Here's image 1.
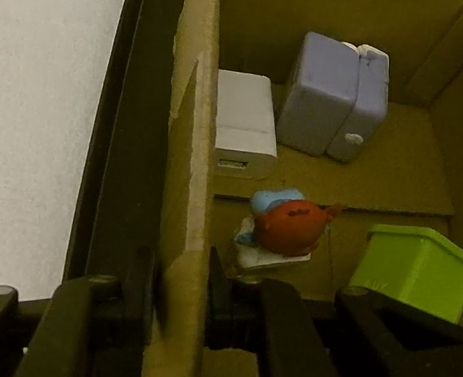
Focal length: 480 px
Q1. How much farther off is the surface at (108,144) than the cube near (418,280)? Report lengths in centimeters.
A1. 5.9

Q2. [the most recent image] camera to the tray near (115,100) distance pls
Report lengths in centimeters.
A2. 22.9

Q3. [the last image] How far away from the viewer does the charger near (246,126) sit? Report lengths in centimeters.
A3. 21.0

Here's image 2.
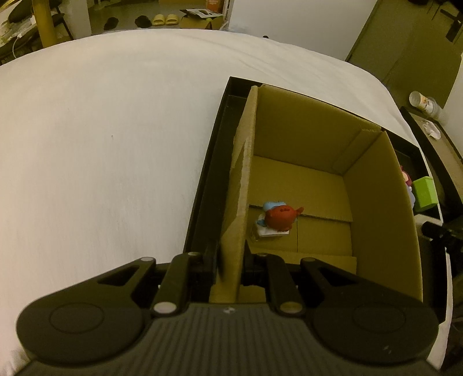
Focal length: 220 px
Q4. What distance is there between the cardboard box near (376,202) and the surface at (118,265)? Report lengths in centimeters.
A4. 26.9

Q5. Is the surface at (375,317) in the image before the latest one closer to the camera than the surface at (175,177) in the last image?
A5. yes

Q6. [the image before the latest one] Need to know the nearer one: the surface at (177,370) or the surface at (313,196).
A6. surface at (177,370)

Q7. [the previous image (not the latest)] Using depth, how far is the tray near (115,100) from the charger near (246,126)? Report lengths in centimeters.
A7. 6.8

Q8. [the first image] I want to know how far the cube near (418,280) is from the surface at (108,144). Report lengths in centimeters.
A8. 15.1

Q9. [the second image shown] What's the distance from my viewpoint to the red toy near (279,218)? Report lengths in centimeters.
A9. 17.2

